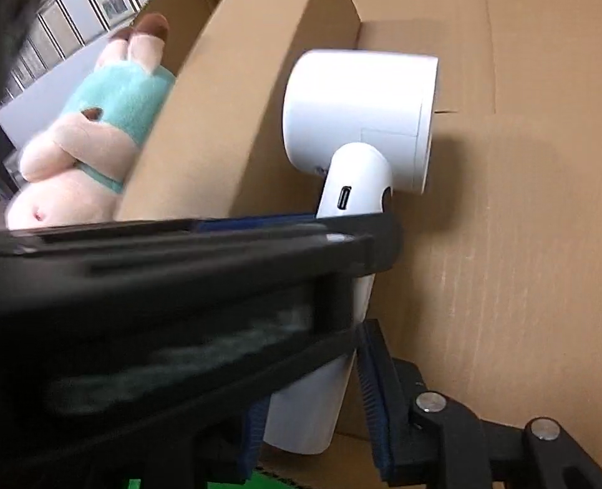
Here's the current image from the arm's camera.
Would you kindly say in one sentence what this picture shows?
The picture shows a black gripper at a white handheld device in a cardboard box, with a soft toy off to one side.
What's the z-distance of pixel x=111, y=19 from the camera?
52.1 inches
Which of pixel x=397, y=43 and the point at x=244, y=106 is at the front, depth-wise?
The point at x=244, y=106
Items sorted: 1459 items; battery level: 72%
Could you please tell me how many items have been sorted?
1459 items.
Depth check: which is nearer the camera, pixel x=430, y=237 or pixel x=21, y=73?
Pixel x=430, y=237
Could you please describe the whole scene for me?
A black gripper is reaching into an open cardboard box, around a white device with a cylindrical head and a long handle. To the left, outside the box, lies a pink plush toy in a teal outfit. A bit of bright green shows at the bottom edge.
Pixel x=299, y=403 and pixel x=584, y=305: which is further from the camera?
Pixel x=584, y=305
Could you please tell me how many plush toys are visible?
There is one plush toy visible.
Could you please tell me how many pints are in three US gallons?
There are 24 US pints in three US gallons.
